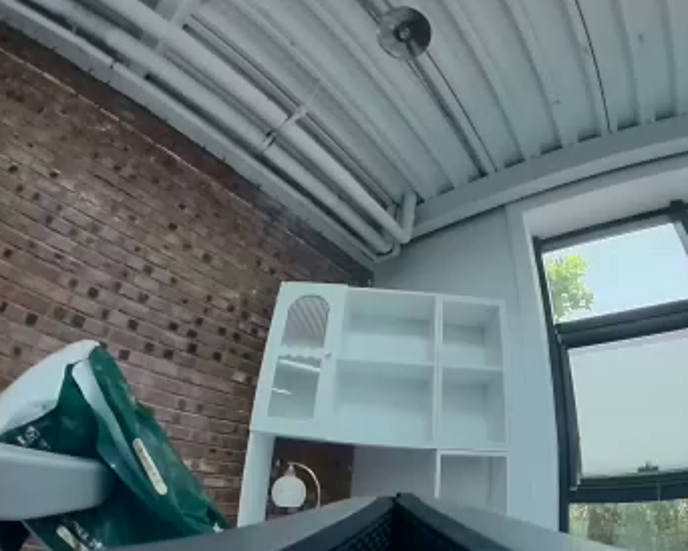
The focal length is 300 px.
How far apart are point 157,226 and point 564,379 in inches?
82.02

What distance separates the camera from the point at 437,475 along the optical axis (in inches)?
33.84

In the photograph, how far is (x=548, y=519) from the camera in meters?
0.76

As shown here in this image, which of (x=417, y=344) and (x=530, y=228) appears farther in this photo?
(x=530, y=228)

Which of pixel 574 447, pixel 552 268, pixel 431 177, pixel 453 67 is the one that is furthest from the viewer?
pixel 431 177

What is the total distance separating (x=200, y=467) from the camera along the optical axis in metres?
1.05

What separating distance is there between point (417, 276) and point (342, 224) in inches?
23.47

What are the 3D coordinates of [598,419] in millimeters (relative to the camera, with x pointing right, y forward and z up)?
(1330, 1121, -703)

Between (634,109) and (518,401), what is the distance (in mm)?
1739

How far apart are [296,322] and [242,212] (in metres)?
0.76

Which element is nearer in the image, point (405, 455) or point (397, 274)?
point (405, 455)

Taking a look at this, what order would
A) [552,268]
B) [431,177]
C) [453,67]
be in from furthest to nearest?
[431,177] > [552,268] > [453,67]

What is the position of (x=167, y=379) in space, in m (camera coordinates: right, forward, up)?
(-0.723, 1.117, -0.383)

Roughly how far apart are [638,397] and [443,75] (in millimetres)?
1963

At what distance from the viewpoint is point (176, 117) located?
1.47 m

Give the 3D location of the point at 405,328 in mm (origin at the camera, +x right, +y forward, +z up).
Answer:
(300, 1453, -258)

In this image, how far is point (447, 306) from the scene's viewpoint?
4.201 feet

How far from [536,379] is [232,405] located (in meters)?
1.38

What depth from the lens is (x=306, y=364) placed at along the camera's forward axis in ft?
3.77

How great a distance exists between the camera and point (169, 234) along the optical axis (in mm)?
1339

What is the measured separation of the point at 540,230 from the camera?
1.72m

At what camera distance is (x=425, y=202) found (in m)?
2.15

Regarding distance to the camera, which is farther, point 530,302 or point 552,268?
point 552,268
